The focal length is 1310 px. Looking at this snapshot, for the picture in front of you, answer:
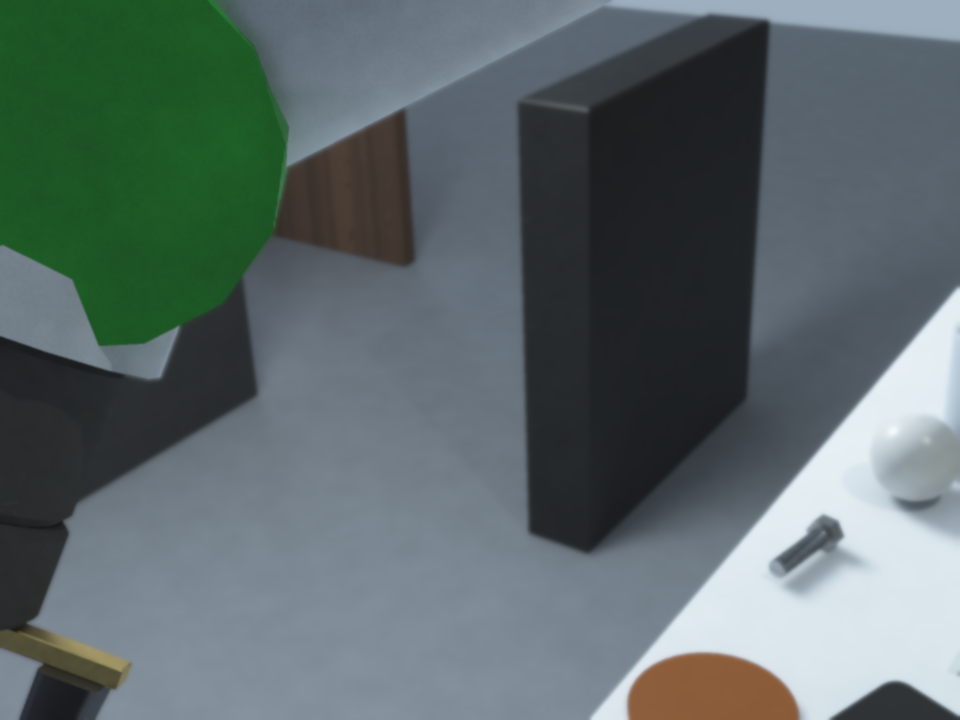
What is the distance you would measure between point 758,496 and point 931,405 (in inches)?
50.25

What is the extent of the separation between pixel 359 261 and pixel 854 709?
8.584 feet

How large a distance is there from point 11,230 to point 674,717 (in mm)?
459

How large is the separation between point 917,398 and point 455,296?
207.0 centimetres

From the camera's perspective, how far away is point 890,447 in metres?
0.816

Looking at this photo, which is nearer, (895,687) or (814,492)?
(895,687)

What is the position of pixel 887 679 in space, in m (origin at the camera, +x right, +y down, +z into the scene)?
(0.215, 0.168, 0.690)

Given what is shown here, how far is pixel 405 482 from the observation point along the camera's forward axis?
89.92 inches

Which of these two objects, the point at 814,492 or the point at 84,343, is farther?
the point at 814,492

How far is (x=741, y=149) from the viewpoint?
2203 mm

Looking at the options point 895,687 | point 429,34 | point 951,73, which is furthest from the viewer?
point 951,73

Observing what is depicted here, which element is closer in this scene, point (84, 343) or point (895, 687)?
point (84, 343)

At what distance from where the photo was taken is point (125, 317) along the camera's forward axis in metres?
0.330

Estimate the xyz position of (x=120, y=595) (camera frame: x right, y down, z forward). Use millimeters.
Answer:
(-555, 364, 2023)

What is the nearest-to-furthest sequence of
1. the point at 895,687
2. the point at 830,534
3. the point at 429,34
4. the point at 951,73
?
1. the point at 429,34
2. the point at 895,687
3. the point at 830,534
4. the point at 951,73

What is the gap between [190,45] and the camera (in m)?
0.301

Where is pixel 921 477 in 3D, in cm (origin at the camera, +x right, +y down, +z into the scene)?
(27.3, 7.3, 80.9)

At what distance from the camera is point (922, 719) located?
2.136 ft

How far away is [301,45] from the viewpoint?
30.3cm

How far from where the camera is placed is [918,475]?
80.8 centimetres

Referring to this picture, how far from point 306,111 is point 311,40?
0.073 feet

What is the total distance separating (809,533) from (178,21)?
586 mm

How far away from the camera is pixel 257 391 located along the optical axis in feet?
8.474
